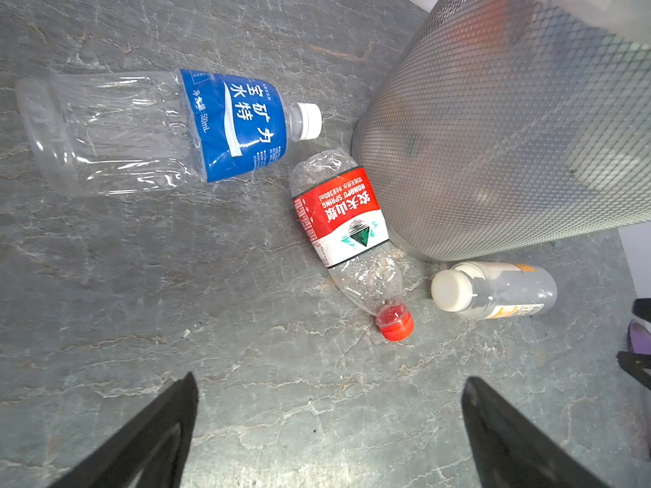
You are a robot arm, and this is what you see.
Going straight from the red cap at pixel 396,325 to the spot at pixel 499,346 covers 18.2cm.
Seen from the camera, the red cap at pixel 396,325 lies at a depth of 24.9cm.
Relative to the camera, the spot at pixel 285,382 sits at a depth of 22.6cm.
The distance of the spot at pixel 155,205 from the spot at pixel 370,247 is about 17.6cm.
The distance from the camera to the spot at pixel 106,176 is 17.7cm.
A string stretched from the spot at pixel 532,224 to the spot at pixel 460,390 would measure 18.8cm.
